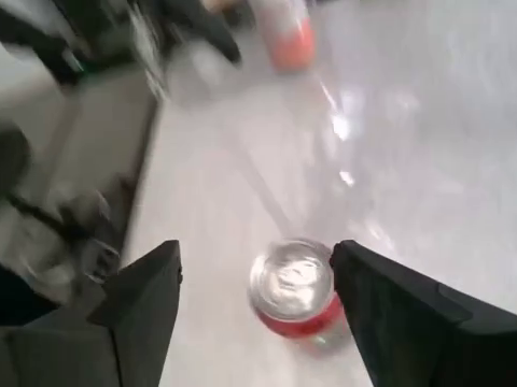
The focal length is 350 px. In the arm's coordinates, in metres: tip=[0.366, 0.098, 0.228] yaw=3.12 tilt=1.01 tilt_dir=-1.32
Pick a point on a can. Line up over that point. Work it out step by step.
Can: pixel (294, 300)
Going straight down, the gripper lands at: (354, 363)
Gap right in the picture ≈ -0.017 m
Gap up in the picture ≈ 0.020 m
Picture right, in the arm's axes = (cos(yaw), sin(yaw)) = (cos(3.12), sin(3.12)) = (-1.000, 0.022)
Picture up, in the arm's axes = (-sin(yaw), cos(yaw)) = (-0.022, -1.000)
Move = gap right * picture right + gap up * picture up = -0.017 * (-1.000, 0.022) + 0.020 * (-0.022, -1.000) = (0.017, -0.020) m
New position = tip + move = (0.366, 0.098) + (0.017, -0.020) = (0.383, 0.078) m
Length of the move = sqrt(0.017^2 + (-0.020)^2) = 0.026 m
Lined up before moving (within 0.02 m)? 0.026 >= 0.02, so no
